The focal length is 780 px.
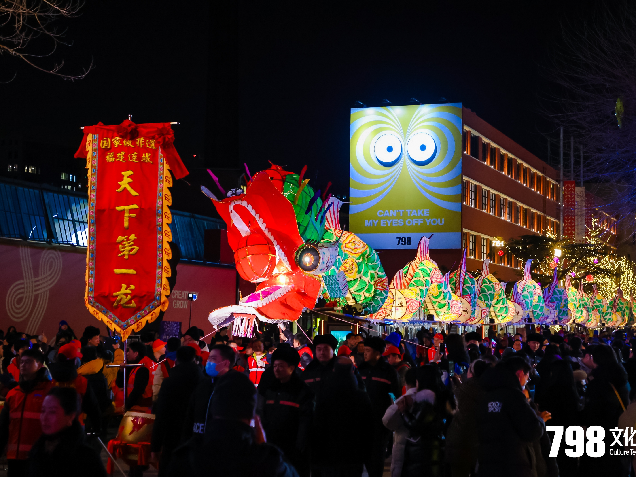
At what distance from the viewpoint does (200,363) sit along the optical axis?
27.5ft

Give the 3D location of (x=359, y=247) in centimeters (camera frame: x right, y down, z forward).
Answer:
(99, 23, 1888)

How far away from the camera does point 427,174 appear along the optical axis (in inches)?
1542

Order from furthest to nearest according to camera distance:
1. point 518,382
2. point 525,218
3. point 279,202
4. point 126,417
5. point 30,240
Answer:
point 525,218 > point 30,240 > point 279,202 > point 126,417 > point 518,382

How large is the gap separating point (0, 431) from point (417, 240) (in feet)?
112

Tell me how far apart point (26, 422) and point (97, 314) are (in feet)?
16.0

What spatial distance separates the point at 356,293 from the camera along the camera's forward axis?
18878mm

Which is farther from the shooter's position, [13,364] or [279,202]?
[279,202]

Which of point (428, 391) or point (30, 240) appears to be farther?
point (30, 240)

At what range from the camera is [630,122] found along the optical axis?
738 inches

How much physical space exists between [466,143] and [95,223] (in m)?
35.1

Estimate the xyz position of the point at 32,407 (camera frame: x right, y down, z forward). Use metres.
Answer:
(-2.32, 1.38, 6.39)

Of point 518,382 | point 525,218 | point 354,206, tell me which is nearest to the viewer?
point 518,382

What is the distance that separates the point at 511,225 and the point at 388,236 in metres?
17.0

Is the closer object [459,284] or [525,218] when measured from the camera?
[459,284]

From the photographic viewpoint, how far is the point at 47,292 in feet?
78.2

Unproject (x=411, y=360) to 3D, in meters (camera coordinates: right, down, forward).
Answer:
(1.39, 1.81, 11.59)

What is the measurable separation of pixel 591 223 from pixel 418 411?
166 feet

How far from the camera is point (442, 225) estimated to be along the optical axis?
39404 mm

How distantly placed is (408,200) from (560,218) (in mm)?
23763

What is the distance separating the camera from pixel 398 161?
129 feet

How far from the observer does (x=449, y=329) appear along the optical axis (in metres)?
26.0

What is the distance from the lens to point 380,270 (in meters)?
19.8
